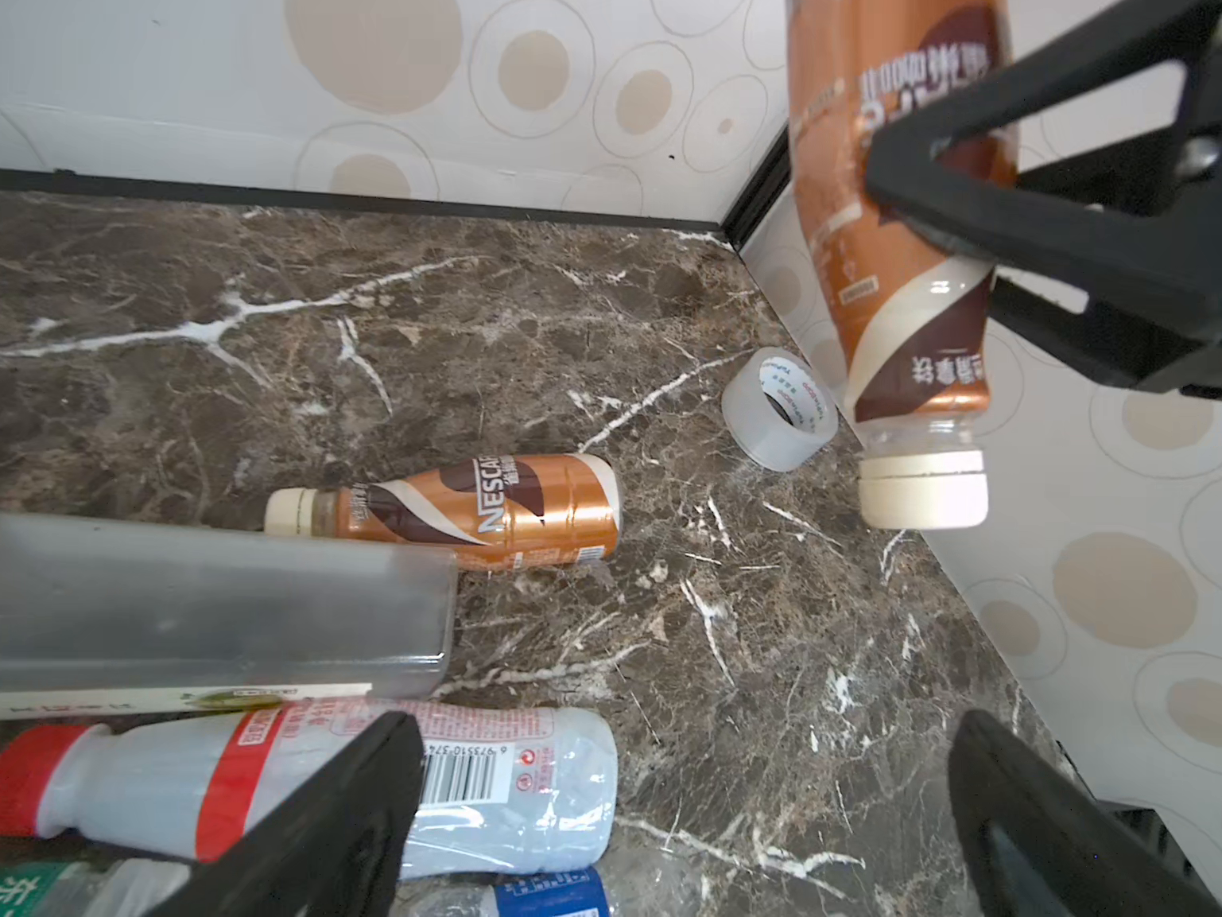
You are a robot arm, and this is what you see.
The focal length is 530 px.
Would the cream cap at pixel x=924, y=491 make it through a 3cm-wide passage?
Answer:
Yes.
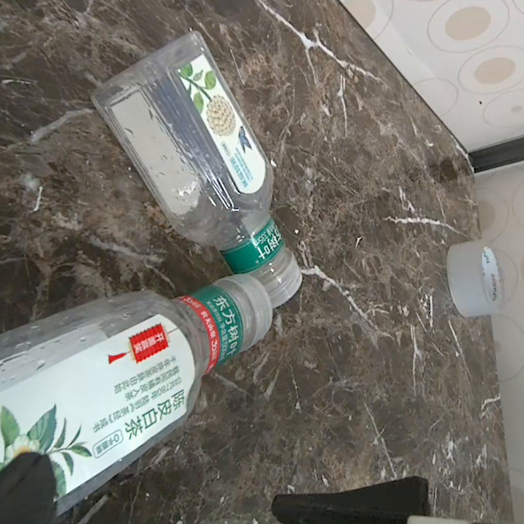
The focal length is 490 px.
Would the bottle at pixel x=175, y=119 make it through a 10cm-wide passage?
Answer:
Yes.
